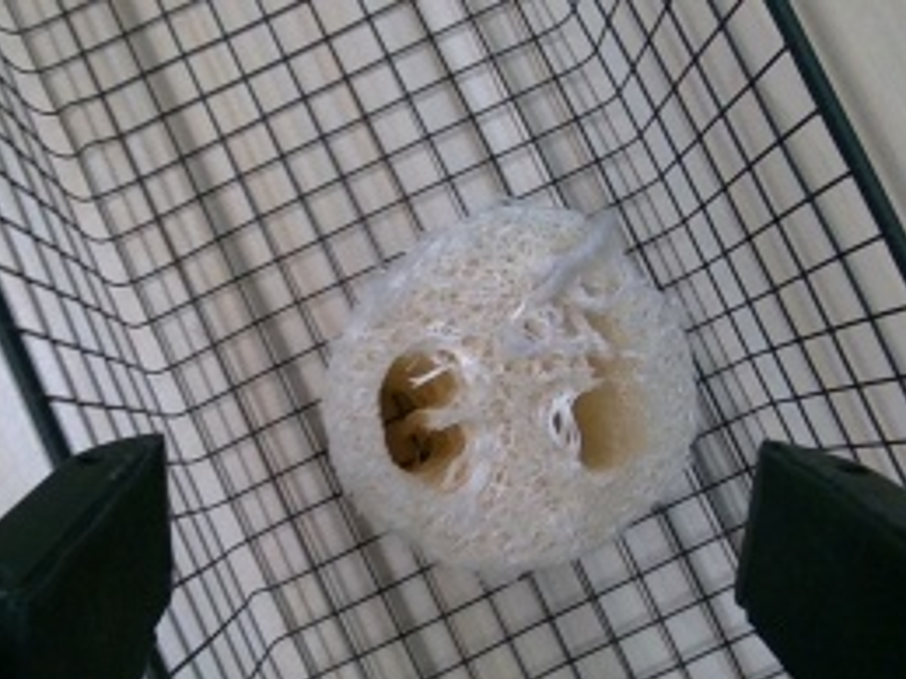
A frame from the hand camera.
(1) If this photo were flipped top-to-bottom, on which side would the basket seen at (194, 155) appear, left or right?
Solution: Left.
(2) Using clock directions with 12 straight ahead, is the basket seen at (194, 155) nearer 3 o'clock or 9 o'clock for someone behind the camera facing the same way?
Solution: 9 o'clock.
